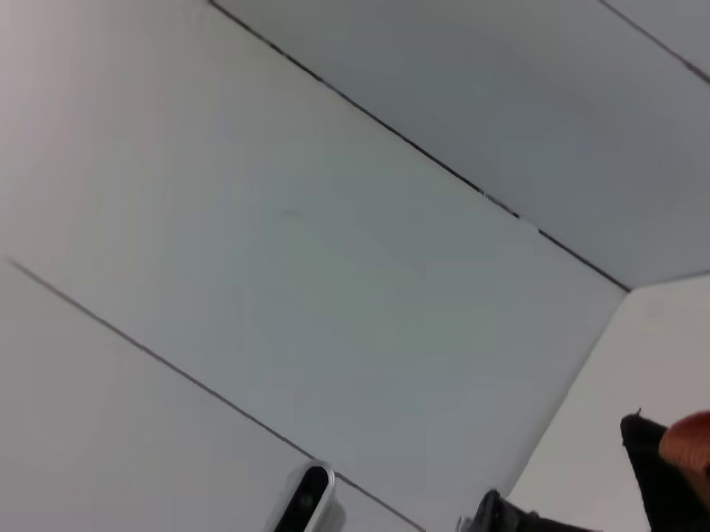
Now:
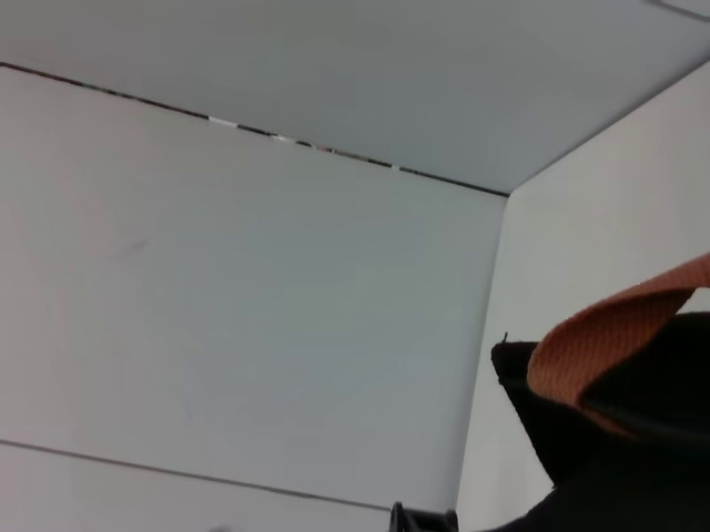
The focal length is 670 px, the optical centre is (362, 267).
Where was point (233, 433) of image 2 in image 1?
[309, 404]
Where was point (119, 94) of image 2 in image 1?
[322, 82]
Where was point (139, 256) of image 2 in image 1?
[287, 223]
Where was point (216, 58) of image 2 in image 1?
[424, 82]
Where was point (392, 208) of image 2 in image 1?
[518, 261]
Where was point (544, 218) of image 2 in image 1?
[661, 322]
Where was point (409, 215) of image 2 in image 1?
[532, 273]
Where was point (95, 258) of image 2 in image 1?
[252, 212]
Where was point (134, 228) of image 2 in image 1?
[293, 199]
